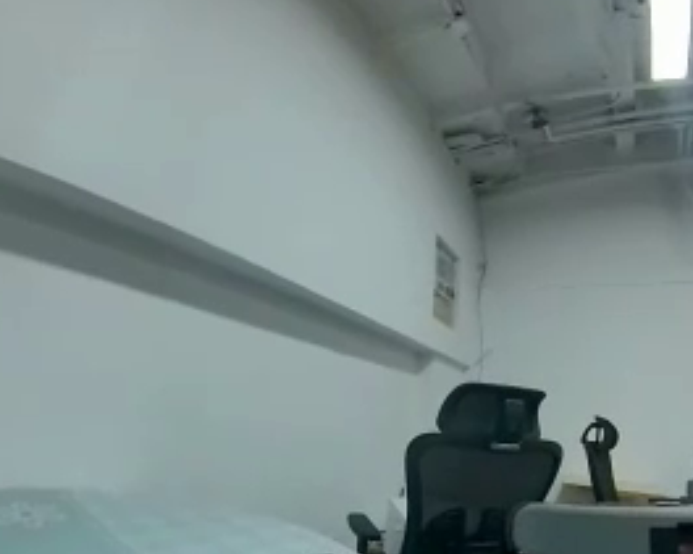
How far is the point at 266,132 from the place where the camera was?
1.430 metres

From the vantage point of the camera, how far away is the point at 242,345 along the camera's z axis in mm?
1408

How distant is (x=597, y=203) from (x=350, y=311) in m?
2.532

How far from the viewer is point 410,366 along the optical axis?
2514mm

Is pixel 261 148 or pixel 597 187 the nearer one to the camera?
pixel 261 148

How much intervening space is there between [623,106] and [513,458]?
2.837 m

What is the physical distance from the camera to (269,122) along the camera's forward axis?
1.446 m

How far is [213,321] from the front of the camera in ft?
4.321

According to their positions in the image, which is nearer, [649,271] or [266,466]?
[266,466]

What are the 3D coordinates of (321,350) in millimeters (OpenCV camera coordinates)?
(-114, 333, 1786)

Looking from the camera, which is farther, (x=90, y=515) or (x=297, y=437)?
(x=297, y=437)

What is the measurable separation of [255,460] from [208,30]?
1548mm

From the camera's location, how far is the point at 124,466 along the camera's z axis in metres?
0.953

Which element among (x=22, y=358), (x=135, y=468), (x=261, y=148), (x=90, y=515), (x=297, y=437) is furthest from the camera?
(x=297, y=437)

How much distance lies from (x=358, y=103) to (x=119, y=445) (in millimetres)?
1866

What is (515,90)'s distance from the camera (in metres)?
2.707

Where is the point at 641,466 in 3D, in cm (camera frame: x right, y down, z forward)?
(206.5, 119.8, 216.4)

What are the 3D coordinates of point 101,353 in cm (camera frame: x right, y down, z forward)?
(-67.9, 18.8, 97.1)

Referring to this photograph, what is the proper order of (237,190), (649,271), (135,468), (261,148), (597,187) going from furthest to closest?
(597,187), (649,271), (261,148), (237,190), (135,468)

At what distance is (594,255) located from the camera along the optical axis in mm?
2915

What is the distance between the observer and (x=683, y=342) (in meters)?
2.327

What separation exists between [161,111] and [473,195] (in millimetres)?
3049

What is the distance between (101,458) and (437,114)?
2952 mm
